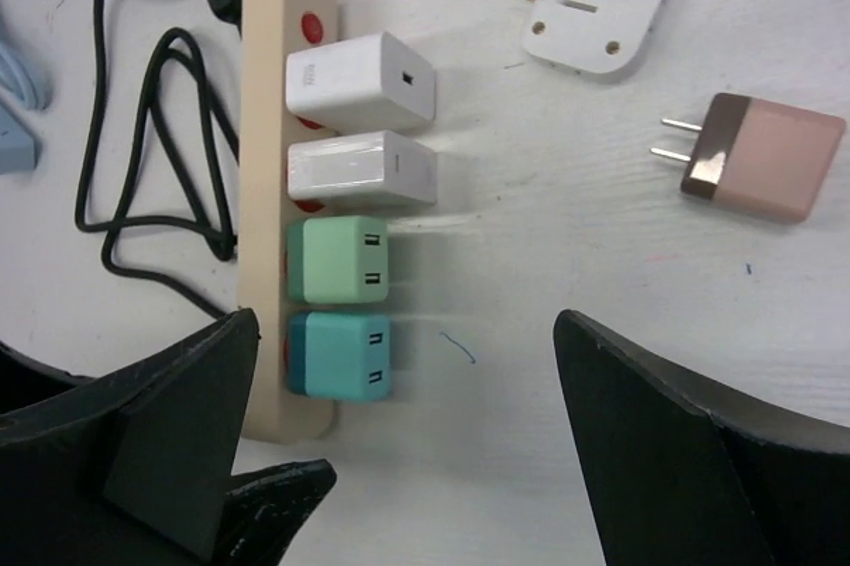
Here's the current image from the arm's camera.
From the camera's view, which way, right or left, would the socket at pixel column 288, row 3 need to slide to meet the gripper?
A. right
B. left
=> A
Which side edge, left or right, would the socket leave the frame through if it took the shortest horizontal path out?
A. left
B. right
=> A
